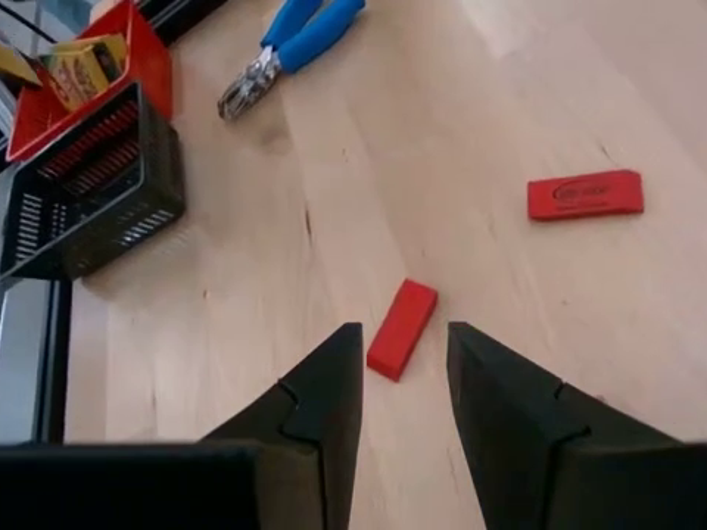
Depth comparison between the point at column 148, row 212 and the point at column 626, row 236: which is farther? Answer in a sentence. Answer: That's the point at column 148, row 212.
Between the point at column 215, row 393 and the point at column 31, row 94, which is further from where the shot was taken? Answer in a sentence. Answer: The more distant is the point at column 31, row 94.
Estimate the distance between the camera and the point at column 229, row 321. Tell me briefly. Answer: 310 millimeters or so.
